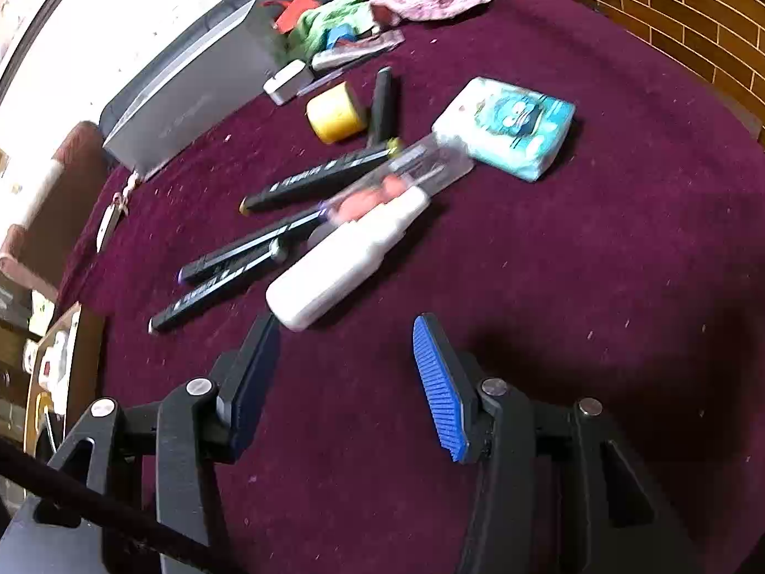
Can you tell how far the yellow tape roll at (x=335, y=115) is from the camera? 9.4 inches.
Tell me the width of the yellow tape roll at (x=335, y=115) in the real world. 1.5 inches.
